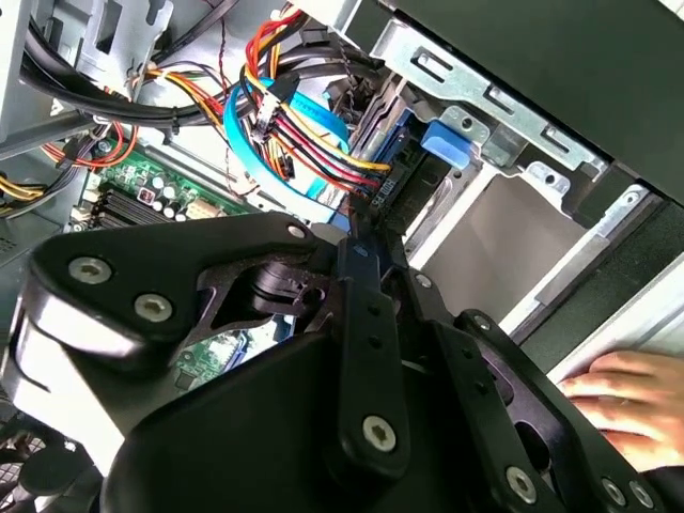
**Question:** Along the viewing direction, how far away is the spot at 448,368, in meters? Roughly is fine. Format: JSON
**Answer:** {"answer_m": 0.09}

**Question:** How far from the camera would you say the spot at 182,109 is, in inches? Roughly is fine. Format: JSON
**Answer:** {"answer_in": 9}

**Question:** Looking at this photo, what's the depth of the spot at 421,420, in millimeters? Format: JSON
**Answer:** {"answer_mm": 79}

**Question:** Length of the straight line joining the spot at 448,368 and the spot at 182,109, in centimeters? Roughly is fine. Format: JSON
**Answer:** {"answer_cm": 22}

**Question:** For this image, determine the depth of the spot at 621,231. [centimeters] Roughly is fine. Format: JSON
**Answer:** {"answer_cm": 14}

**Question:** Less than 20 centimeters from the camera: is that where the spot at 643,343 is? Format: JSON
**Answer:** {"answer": false}

